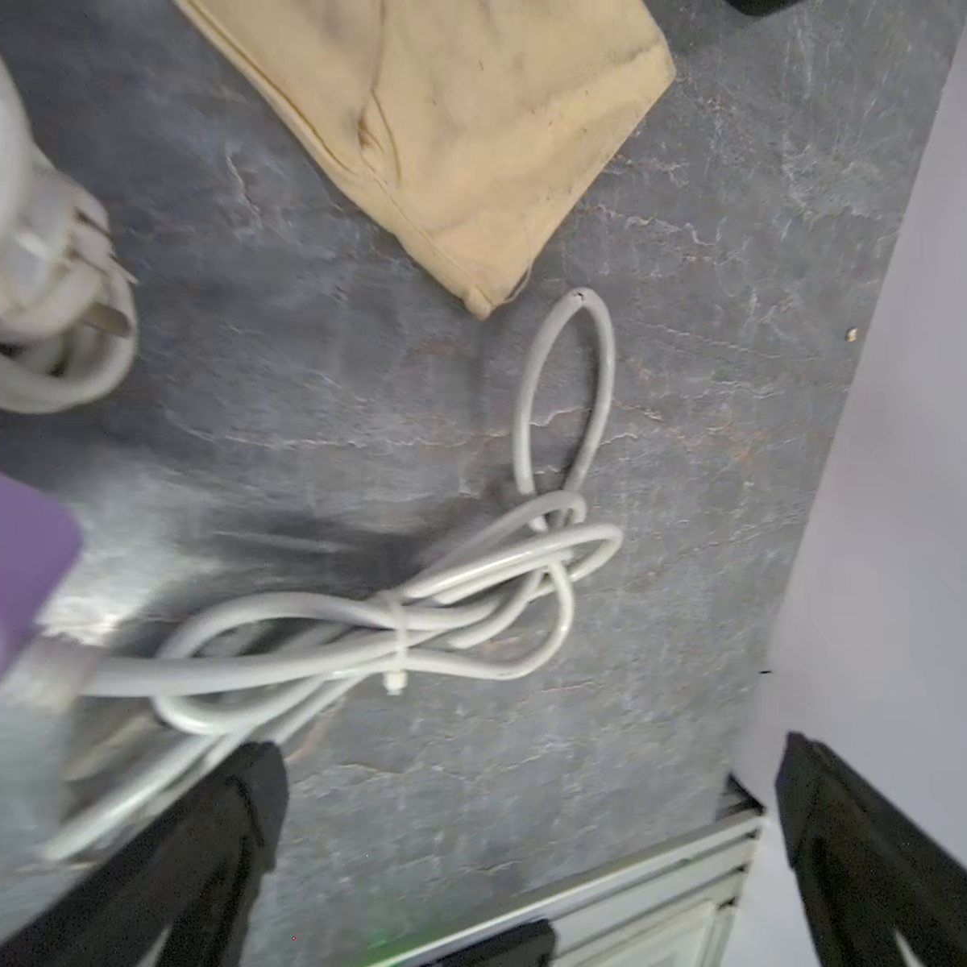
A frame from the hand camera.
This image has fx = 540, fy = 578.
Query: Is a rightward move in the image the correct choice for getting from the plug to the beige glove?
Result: yes
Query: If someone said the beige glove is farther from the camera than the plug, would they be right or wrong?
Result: right
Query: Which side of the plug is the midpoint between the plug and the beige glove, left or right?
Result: right
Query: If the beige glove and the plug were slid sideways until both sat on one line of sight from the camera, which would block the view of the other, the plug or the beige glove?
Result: the plug
